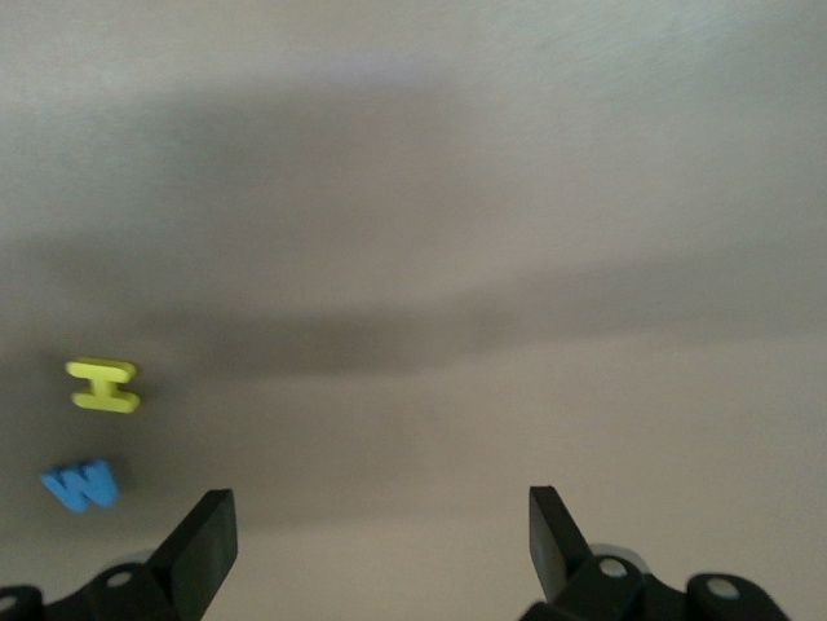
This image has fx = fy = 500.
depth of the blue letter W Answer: approx. 11.9in
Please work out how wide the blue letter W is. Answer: approx. 1.5in
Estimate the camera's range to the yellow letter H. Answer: approx. 10.6in
